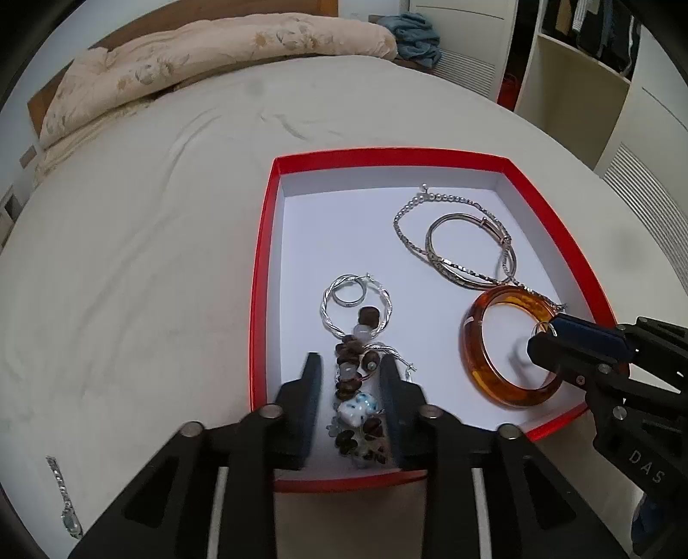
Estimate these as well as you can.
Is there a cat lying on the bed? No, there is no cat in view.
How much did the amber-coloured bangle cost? Can't tell from the photo.
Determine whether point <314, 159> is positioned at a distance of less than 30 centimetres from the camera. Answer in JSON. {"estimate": true}
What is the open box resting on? It is resting on a bed covered with a pale sheet.
